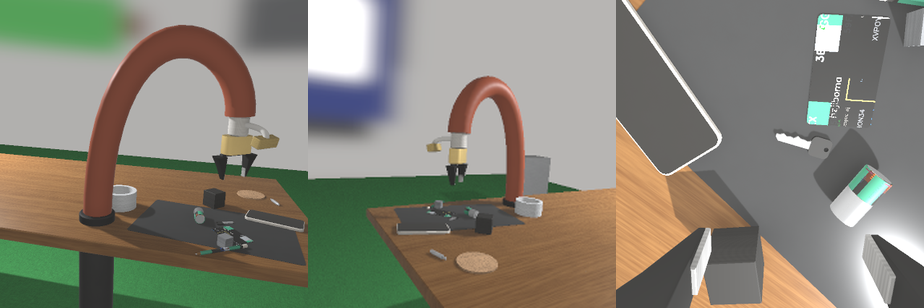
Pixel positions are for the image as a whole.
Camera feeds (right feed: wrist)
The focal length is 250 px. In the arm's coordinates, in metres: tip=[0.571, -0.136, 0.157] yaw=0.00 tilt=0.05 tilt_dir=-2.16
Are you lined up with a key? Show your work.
Key: at (811, 145)
Where the gripper would land: (781, 148)
Gap right in the image ~ 0.026 m
Gap up in the image ~ 0.005 m
Image right, in the arm's axes = (cos(yaw), sin(yaw)) = (cos(0.00), sin(0.00)) = (1.000, 0.000)
Image up, in the arm's axes = (-sin(yaw), cos(yaw)) = (0.000, 1.000)
Move = gap right * image right + gap up * image up = 0.026 * (1.000, 0.000) + 0.005 * (0.000, 1.000) = (0.026, 0.005) m
Goal = tip + move = (0.571, -0.136) + (0.026, 0.005) = (0.597, -0.131) m
Distance to move = sqrt(0.026**2 + 0.005**2) = 0.026 m
Lined up (within 0.02 m)? 0.026 >= 0.02, so no
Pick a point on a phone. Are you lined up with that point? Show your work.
Phone: at (639, 84)
Where the gripper would land: (781, 148)
Gap right in the image ~ -0.119 m
Gap up in the image ~ 0.054 m
Image right, in the arm's axes = (cos(yaw), sin(yaw)) = (cos(0.00), sin(0.00)) = (1.000, 0.000)
Image up, in the arm's axes = (-sin(yaw), cos(yaw)) = (0.000, 1.000)
Move = gap right * image right + gap up * image up = -0.119 * (1.000, 0.000) + 0.054 * (0.000, 1.000) = (-0.119, 0.054) m
Goal = tip + move = (0.571, -0.136) + (-0.119, 0.054) = (0.452, -0.082) m
Distance to move = sqrt((-0.119)**2 + 0.054**2) = 0.131 m
Lined up (within 0.02 m)? 0.131 >= 0.02, so no
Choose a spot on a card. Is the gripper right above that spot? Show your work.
Card: at (847, 69)
Where the gripper would land: (781, 148)
Gap right in the image ~ 0.050 m
Gap up in the image ~ 0.069 m
Image right, in the arm's axes = (cos(yaw), sin(yaw)) = (cos(0.00), sin(0.00)) = (1.000, 0.000)
Image up, in the arm's axes = (-sin(yaw), cos(yaw)) = (0.000, 1.000)
Move = gap right * image right + gap up * image up = 0.050 * (1.000, 0.000) + 0.069 * (0.000, 1.000) = (0.050, 0.069) m
Goal = tip + move = (0.571, -0.136) + (0.050, 0.069) = (0.621, -0.067) m
Distance to move = sqrt(0.050**2 + 0.069**2) = 0.085 m
Lined up (within 0.02 m)? 0.085 >= 0.02, so no
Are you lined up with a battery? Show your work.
Battery: at (860, 195)
Where the gripper would land: (781, 148)
Gap right in the image ~ 0.066 m
Gap up in the image ~ -0.030 m
Image right, in the arm's axes = (cos(yaw), sin(yaw)) = (cos(0.00), sin(0.00)) = (1.000, 0.000)
Image up, in the arm's axes = (-sin(yaw), cos(yaw)) = (0.000, 1.000)
Move = gap right * image right + gap up * image up = 0.066 * (1.000, 0.000) + (-0.030) * (0.000, 1.000) = (0.066, -0.030) m
Goal = tip + move = (0.571, -0.136) + (0.066, -0.030) = (0.637, -0.166) m
Distance to move = sqrt(0.066**2 + (-0.030)**2) = 0.072 m
Lined up (within 0.02 m)? 0.072 >= 0.02, so no
